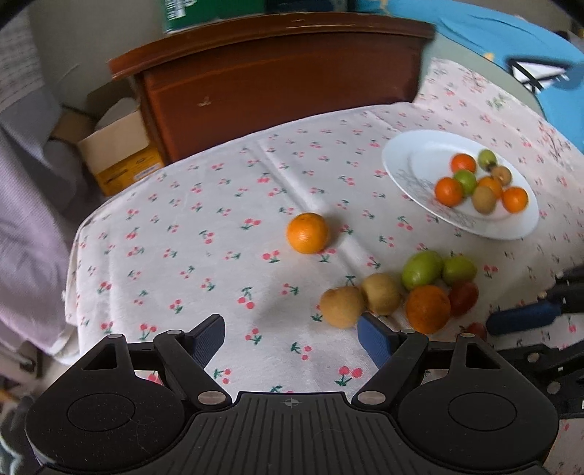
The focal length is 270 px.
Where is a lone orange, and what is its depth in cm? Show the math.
Position in the image: (308, 233)
Edges: (289, 244), (329, 223)
Span in the image = sqrt((329 - 289)^2 + (244 - 223)^2) = 45 px
Physical span ≈ 3.5 cm
Depth = focal length * physical span / span in the image = 270 * 3.5 / 45 = 21.0 cm
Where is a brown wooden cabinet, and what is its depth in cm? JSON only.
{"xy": [277, 80], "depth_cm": 30.6}
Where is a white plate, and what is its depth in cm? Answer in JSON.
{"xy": [412, 154], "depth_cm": 29.7}
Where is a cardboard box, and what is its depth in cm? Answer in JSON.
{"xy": [117, 154], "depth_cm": 37.1}
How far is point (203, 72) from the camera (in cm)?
25.7
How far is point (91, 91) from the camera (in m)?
0.45
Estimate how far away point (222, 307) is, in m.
0.19
